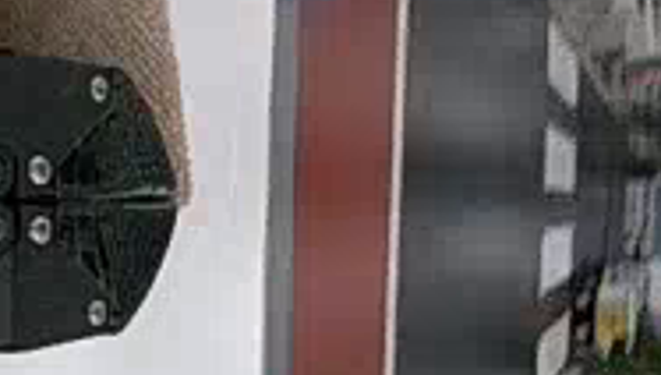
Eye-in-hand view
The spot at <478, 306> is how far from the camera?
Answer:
about 4.60 m
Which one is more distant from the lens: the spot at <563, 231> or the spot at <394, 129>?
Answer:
the spot at <563, 231>
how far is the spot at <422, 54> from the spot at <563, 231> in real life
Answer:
about 4.70 m
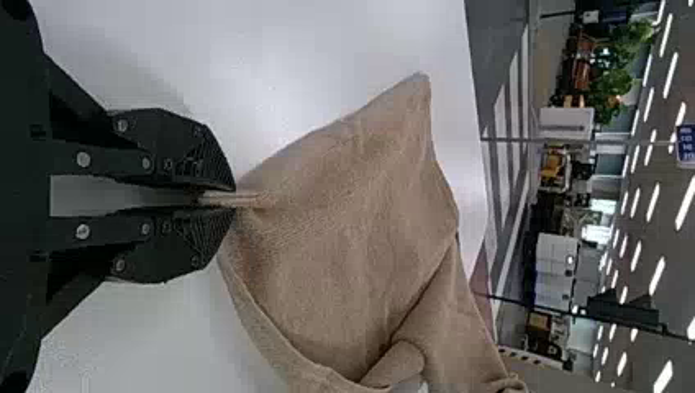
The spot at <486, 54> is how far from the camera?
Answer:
about 3.49 m
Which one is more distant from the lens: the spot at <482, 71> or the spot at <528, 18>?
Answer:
the spot at <528, 18>
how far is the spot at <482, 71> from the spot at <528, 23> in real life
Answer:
about 2.08 m
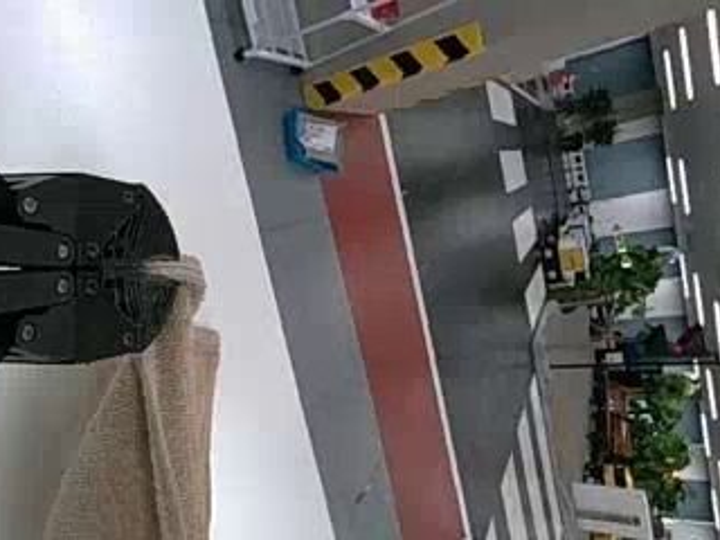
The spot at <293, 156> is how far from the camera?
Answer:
about 2.00 m
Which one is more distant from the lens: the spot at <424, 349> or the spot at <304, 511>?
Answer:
the spot at <424, 349>
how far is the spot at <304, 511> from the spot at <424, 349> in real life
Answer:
about 2.65 m
